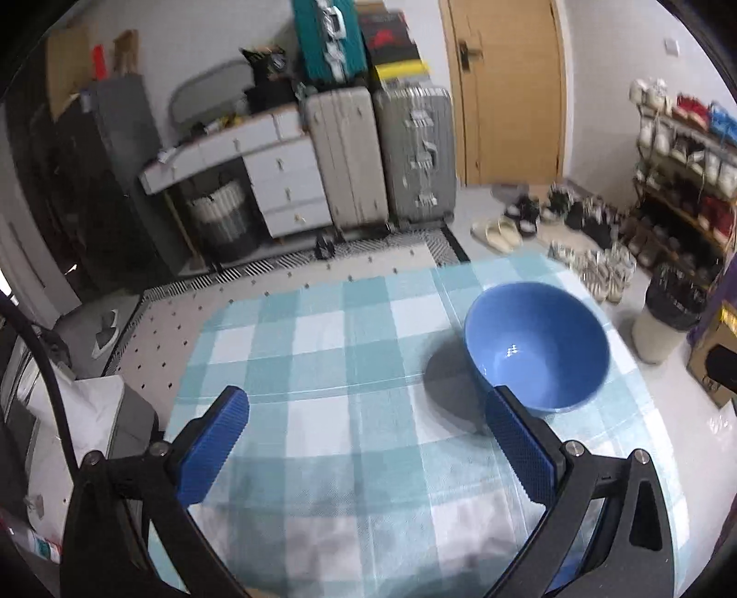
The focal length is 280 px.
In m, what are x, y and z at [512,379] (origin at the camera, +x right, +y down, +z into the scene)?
(0.174, 0.088, 0.296)

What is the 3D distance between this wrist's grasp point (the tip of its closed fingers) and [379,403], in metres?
0.205

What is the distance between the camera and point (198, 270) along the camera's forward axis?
5.071ft

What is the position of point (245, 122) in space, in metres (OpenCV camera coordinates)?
(-0.554, -0.843, 1.018)

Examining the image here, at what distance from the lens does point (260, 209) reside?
1366 millimetres

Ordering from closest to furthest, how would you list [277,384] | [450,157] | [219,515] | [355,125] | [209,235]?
[219,515], [277,384], [355,125], [450,157], [209,235]

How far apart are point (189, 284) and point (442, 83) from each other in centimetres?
197.3

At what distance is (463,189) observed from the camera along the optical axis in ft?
5.916

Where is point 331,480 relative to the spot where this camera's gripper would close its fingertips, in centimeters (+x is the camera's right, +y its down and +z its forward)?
(-3.6, 15.0, 12.6)

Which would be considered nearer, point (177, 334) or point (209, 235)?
point (177, 334)

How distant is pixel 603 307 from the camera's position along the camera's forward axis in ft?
2.826

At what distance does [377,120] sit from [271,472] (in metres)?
1.345

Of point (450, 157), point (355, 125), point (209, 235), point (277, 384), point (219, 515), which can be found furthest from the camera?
point (209, 235)

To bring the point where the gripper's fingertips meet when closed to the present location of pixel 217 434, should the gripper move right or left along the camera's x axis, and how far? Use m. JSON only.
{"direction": "left", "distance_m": 0.051}

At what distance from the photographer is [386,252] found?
1.334 metres

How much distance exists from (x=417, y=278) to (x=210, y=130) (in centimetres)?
132.1

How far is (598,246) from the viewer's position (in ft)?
3.734

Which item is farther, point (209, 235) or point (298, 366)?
point (209, 235)

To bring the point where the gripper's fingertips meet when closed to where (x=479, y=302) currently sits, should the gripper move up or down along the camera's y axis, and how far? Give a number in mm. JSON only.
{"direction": "up", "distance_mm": 38}

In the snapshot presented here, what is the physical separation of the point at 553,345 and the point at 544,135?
2090 mm

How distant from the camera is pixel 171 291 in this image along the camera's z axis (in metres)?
1.438

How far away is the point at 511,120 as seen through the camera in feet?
4.775

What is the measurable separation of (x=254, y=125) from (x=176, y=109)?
0.794m

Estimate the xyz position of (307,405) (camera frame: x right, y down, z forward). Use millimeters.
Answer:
(-72, 124, 328)

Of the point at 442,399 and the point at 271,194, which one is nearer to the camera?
the point at 442,399

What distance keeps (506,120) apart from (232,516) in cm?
224.4

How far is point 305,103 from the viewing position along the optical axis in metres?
1.003
